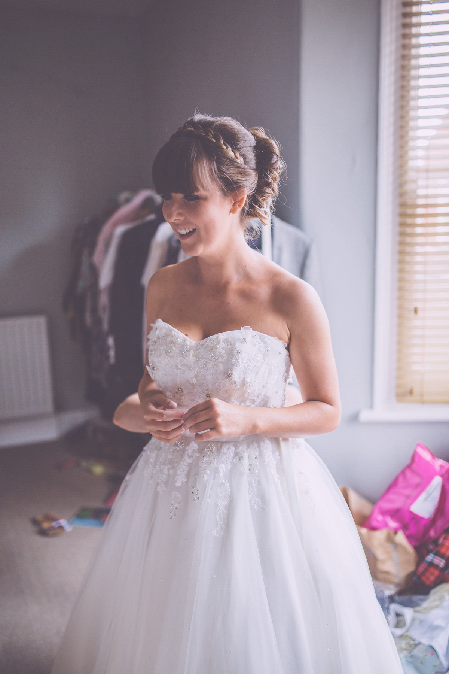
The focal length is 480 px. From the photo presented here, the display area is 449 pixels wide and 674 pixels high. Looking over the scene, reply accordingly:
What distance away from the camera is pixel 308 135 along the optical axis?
180cm

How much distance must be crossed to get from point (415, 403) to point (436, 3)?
4.97 feet

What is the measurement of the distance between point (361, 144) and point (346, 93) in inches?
7.6

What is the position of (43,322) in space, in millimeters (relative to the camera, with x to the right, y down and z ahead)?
(-1209, -99, 3176)

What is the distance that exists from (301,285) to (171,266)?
1.25 ft

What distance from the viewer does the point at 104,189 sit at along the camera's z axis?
326 cm

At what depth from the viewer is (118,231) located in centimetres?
244

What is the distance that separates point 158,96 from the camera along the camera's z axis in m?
2.83

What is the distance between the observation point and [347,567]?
40.4 inches

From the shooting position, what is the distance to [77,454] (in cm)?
305

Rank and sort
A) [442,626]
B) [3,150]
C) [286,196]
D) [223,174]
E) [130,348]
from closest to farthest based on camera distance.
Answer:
[223,174] < [442,626] < [286,196] < [130,348] < [3,150]

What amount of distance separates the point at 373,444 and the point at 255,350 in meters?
1.18

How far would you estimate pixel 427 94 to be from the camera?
178 cm

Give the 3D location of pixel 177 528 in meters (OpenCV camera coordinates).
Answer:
(-0.10, 0.41, 1.02)

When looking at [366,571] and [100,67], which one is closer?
[366,571]

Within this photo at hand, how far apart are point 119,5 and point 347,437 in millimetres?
2763

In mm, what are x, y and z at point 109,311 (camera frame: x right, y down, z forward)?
(-580, -130, 2410)

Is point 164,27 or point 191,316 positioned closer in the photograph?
point 191,316

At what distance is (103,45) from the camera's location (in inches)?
119

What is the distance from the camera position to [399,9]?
1733mm

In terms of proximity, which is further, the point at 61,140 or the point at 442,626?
the point at 61,140

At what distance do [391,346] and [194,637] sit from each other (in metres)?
1.43

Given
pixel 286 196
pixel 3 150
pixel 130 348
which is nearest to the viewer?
pixel 286 196
